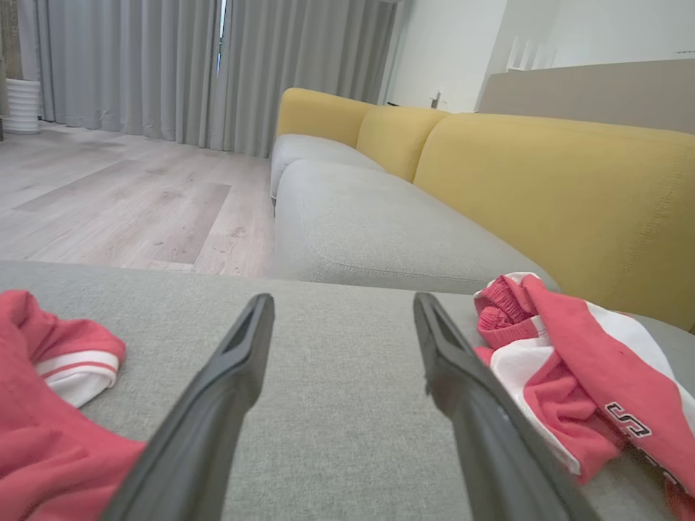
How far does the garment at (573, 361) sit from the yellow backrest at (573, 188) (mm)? Somewhere around 711 millimetres.
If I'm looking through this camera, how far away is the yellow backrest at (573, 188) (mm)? Maybe 821 millimetres.
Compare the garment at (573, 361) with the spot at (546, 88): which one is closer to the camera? The garment at (573, 361) is in front.
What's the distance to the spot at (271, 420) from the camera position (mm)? Looks like 214 millimetres.
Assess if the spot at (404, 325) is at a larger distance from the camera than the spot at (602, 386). yes
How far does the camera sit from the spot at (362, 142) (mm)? The spot at (362, 142) sits about 2601 millimetres away.
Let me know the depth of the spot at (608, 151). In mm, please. Roughly 765 millimetres.
